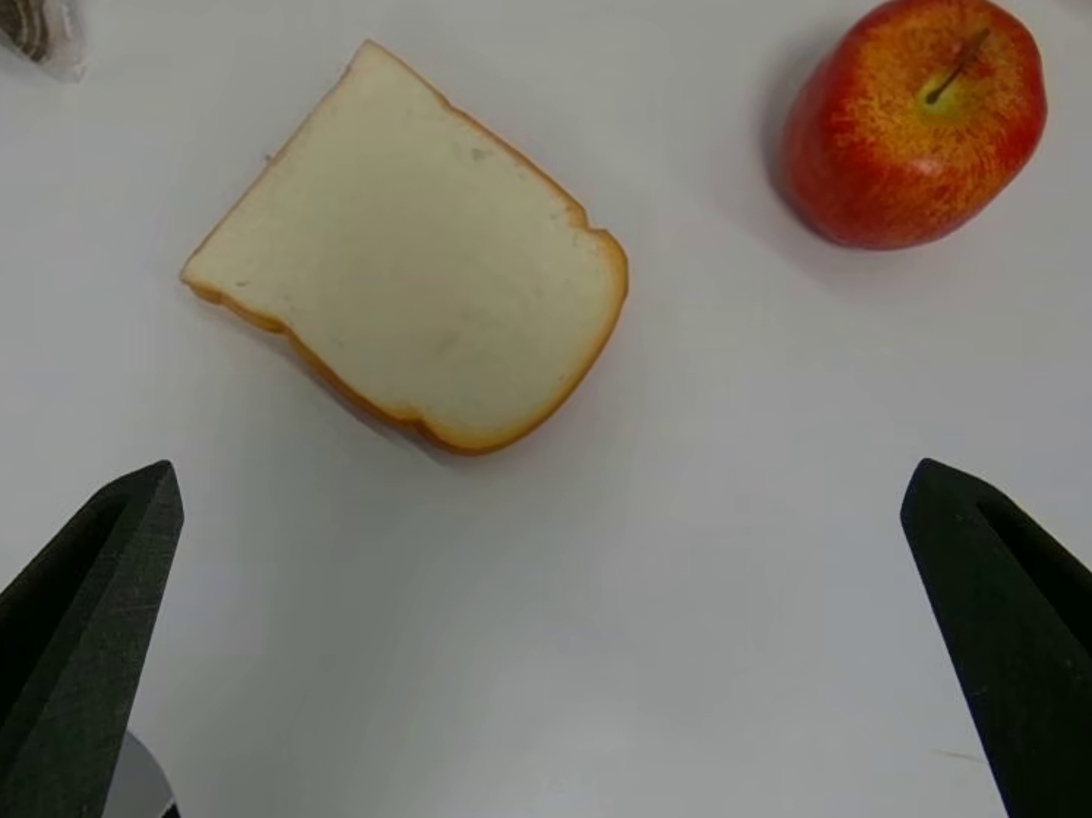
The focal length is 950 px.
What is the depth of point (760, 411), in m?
0.352
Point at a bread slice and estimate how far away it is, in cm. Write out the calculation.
Position in the image: (400, 250)
Edge pixels: (274, 158), (573, 389)
Apparent size = sqrt((573 - 274)**2 + (389 - 158)**2) = 378 px
Physical size ~ 13.2 cm
Distance from the camera = focal length * physical size / apparent size = 950 * 13.2 / 378 = 33.2 cm
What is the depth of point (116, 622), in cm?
9.6
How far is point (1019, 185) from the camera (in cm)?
36.9
